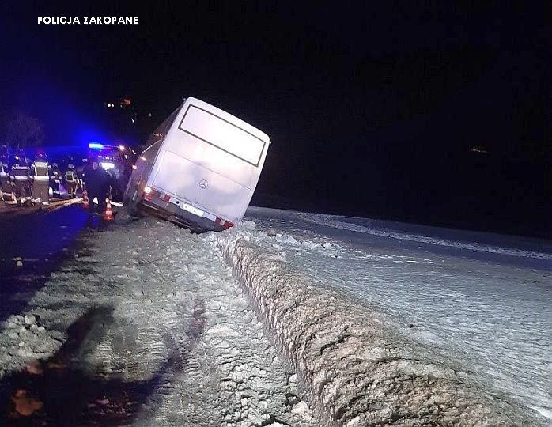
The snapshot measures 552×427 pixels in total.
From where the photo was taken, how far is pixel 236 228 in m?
11.1

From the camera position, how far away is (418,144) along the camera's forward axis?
4641cm

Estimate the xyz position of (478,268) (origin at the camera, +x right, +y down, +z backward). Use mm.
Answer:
(4391, 1190, -9156)

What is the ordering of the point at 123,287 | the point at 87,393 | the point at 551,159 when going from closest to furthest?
the point at 87,393 < the point at 123,287 < the point at 551,159

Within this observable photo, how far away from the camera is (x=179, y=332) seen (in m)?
5.23

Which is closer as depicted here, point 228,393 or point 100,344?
point 228,393

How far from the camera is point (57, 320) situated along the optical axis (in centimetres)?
516

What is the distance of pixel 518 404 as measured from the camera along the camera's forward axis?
123 inches

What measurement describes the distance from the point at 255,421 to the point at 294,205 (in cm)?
2540

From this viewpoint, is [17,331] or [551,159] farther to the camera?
[551,159]

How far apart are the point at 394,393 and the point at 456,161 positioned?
4411 centimetres

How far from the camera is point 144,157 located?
12.7 metres

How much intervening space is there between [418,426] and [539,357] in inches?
87.2

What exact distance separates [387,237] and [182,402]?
35.9ft

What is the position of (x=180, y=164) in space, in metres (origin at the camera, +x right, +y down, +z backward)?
(-2.25, -1.15, -9.97)

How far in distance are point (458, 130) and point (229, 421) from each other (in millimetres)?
52156

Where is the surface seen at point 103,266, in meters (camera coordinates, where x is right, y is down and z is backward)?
(-3.17, 0.96, -7.76)

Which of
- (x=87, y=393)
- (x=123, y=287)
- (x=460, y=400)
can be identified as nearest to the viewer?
(x=460, y=400)

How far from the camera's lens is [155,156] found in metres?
10.1

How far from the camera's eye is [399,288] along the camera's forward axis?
652 cm

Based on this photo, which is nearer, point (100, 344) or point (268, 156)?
point (100, 344)

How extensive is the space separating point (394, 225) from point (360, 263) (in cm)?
1215

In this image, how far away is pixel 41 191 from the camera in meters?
14.8
